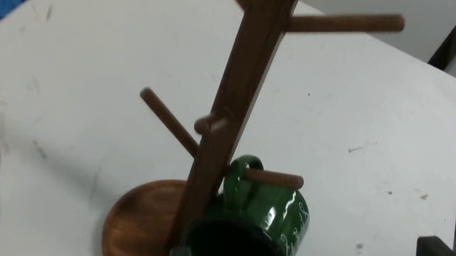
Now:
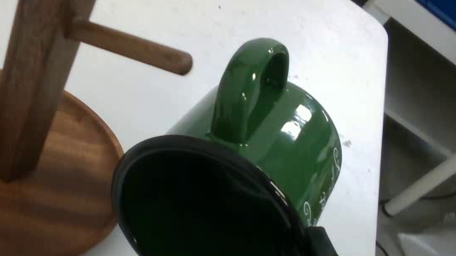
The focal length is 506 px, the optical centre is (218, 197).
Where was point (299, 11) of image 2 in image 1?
[380, 84]
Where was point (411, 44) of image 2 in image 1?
out of view
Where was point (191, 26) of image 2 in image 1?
[286, 113]
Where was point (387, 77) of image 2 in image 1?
out of view
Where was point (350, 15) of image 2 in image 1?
[431, 79]
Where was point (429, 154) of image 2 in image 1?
out of view
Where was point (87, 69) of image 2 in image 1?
hidden
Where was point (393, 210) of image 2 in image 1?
out of view
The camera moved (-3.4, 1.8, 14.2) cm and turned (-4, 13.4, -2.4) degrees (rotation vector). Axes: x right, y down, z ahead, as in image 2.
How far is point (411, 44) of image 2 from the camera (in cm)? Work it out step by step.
Match in image 1: out of view, so can't triangulate
Depth by eye ≈ 155.1 cm
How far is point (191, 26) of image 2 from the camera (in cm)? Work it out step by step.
Match in image 1: (286, 113)
Lens distortion: small
Corrected for the turn = (286, 113) rotated by (4, -13.4, 2.4) degrees = (171, 77)
Disparity in y = 77 - 26 = 51 px
Pixels from centre = 77 - 197 = -120 px
Depth = (focal length · move down - pixels from centre · move ahead) / disparity = (506 · 1.8 - (-120) · 14.2) / 51 = (910.8 - (-1704)) / 51 = 2614.8 / 51 = 51.3 cm
